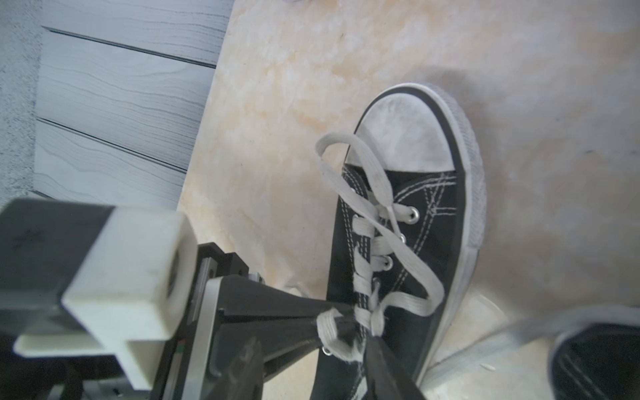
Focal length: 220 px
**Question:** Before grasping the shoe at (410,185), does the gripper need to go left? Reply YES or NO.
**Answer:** NO

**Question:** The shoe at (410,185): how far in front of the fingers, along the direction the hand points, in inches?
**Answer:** Roughly 2.3 in ahead of the tips.

